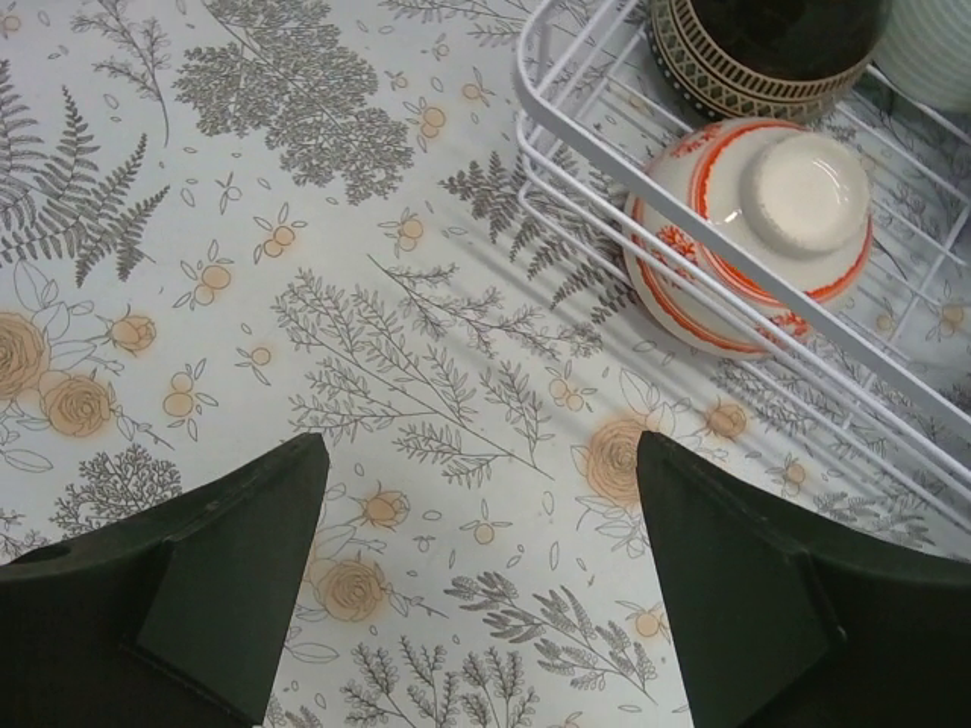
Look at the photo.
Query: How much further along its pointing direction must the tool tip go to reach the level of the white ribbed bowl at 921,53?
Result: 22.3 centimetres
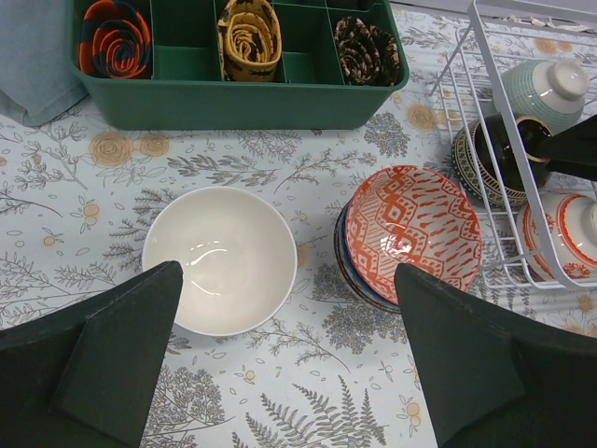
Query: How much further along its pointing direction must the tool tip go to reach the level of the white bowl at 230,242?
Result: 12.1 centimetres
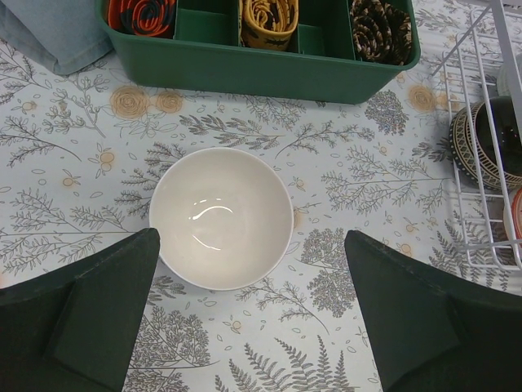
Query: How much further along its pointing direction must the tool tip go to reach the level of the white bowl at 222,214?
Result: 11.1 centimetres
